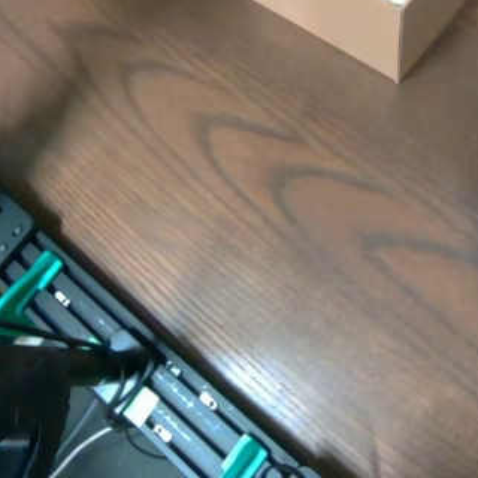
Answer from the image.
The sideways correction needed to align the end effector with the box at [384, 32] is 7.1cm to the right.
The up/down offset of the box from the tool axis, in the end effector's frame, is 3.8cm up.
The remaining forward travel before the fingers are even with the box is 34.2cm.
